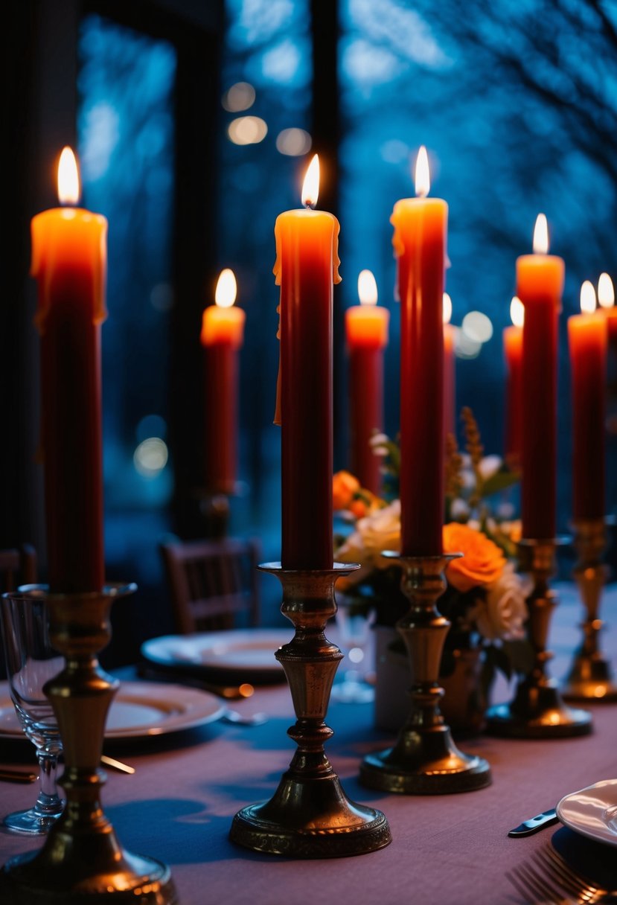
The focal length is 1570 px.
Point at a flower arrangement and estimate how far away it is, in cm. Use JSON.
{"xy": [463, 531], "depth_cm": 125.9}
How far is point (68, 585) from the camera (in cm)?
89.9
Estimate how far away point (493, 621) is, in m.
1.256
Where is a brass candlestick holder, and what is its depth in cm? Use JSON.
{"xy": [309, 772], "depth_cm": 99.9}
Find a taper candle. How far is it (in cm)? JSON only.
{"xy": [71, 382], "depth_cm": 90.1}
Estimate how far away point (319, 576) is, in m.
0.989
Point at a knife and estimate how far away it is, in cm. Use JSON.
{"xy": [534, 824], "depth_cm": 102.7}
